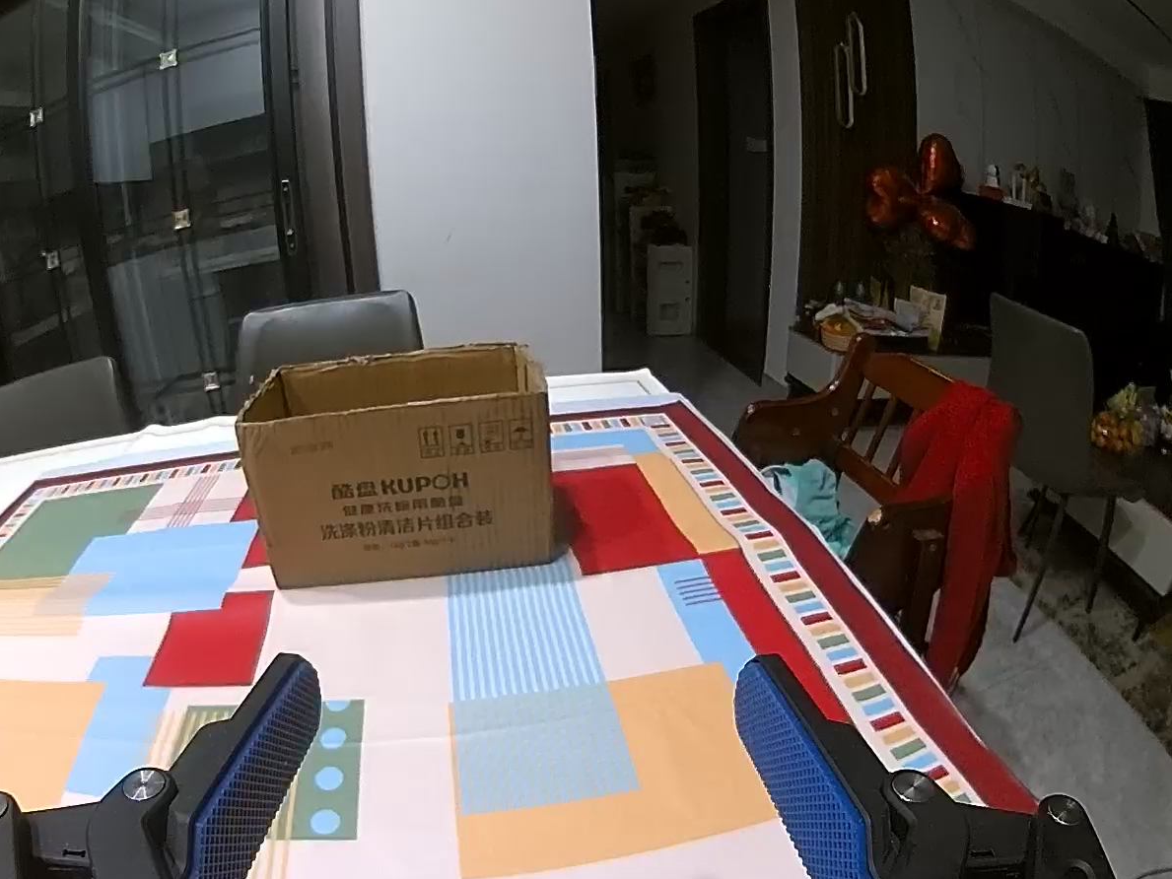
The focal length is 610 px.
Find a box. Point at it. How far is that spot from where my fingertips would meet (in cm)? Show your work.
Where the fingertips would meet: at (532, 656), depth ≈ 12.9 cm
Box: at (406, 465), depth ≈ 43.7 cm
Forward = object depth − fingertip depth = 43.7 − 12.9 = 30.8 cm
Right of the fingertips ≈ -8.9 cm
Down from the fingertips ≈ -5.3 cm
Distance = √(forward² + right² + down²) = √(30.8² + (-8.9)² + (-5.3)²) = 32.5 cm
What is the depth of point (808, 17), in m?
1.796
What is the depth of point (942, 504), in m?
0.616
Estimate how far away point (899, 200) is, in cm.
209.1
